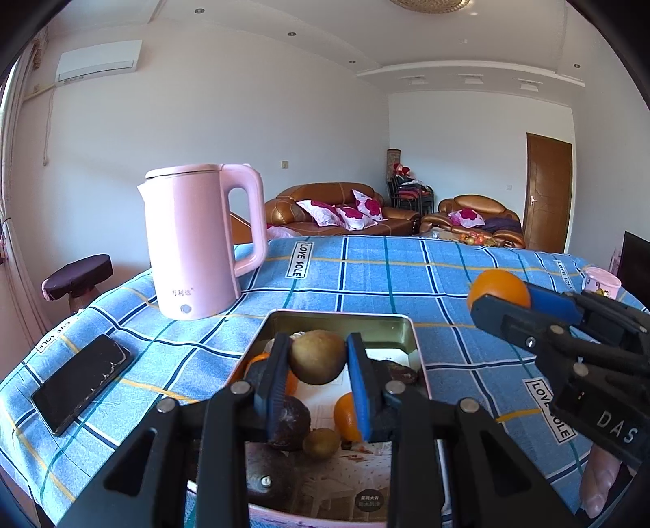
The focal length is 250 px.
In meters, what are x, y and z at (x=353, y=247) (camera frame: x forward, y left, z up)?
(0.462, -0.067, 0.057)

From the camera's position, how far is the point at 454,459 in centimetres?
5.1

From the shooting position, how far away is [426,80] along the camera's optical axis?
2824 millimetres

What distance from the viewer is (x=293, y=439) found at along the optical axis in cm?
12.5

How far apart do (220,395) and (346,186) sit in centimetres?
332.5

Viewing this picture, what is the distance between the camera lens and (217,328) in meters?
0.30

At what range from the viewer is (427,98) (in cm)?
327.7

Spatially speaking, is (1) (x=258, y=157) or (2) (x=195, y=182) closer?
(2) (x=195, y=182)

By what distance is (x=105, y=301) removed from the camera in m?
0.29

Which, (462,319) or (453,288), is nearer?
(462,319)

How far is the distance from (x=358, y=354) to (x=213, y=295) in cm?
28.7

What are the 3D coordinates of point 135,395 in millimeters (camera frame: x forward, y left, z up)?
(178, 182, -118)

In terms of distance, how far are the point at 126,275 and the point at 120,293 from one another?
187.7 cm

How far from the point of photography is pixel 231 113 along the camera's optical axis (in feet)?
6.46

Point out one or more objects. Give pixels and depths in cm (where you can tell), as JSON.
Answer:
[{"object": "black phone", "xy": [81, 387]}, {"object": "pink electric kettle", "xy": [199, 240], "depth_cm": 30.5}, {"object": "blue checked tablecloth", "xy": [365, 276], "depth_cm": 40.8}, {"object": "small kiwi", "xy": [320, 443], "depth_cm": 14.2}, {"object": "pink tin box", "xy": [341, 319], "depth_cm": 25.7}, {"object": "dark fruit", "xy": [291, 420], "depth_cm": 12.9}]

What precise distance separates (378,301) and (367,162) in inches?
154.66

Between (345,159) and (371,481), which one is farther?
(345,159)

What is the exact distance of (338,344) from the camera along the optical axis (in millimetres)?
111
